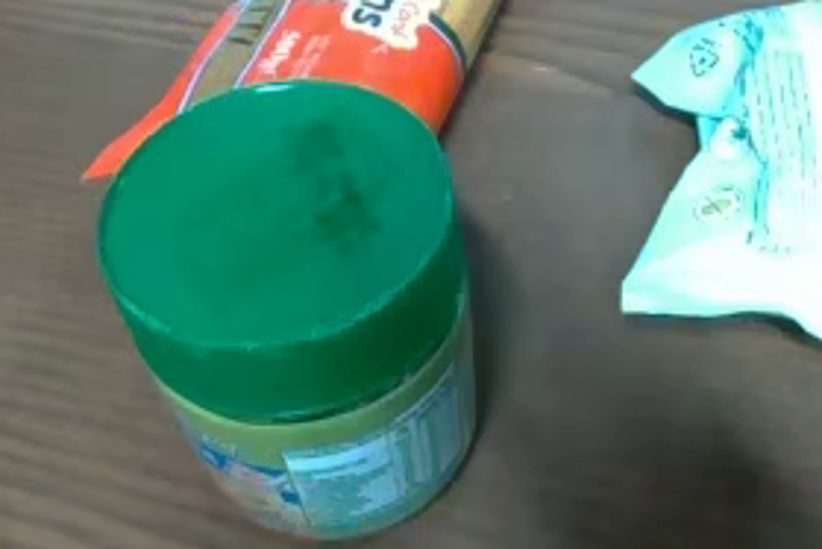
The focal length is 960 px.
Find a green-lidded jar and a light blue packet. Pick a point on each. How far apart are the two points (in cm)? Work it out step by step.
Green-lidded jar: at (280, 218), depth ≈ 17.1 cm
Light blue packet: at (794, 233), depth ≈ 22.2 cm
Gap across the image ≈ 11.0 cm
Depth gap = 22.2 - 17.1 = 5.1 cm
Distance = √(gap across the image² + depth gap²) = √(11.0² + 5.1²) = 12.1 cm
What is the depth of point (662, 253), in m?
0.231
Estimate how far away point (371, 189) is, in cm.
17.4
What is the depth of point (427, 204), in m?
0.171
